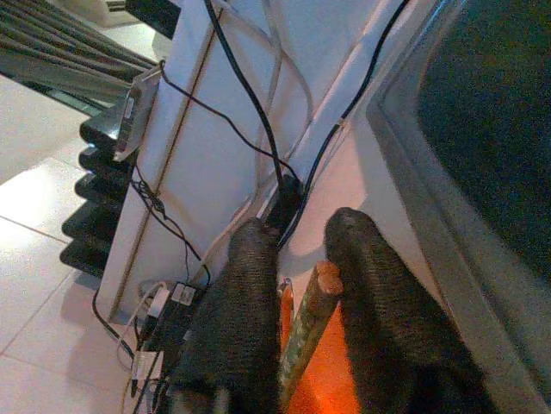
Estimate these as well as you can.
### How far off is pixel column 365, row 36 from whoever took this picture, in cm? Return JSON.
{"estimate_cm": 39.0}

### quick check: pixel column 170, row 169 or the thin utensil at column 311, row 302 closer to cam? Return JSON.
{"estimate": "thin utensil at column 311, row 302"}

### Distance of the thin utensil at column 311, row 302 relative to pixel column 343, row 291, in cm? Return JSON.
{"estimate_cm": 1.0}

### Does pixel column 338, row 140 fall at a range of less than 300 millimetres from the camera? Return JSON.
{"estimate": false}

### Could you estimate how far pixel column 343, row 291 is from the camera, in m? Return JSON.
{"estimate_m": 0.083}

